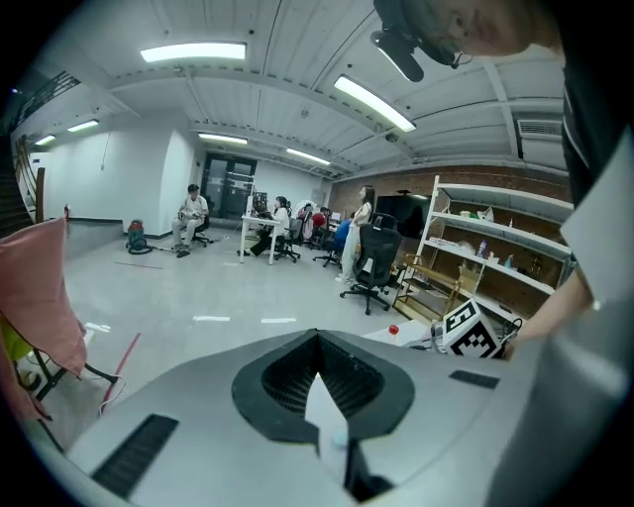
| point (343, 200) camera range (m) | 4.9 |
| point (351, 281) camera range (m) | 2.5 |
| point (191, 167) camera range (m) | 3.2 |
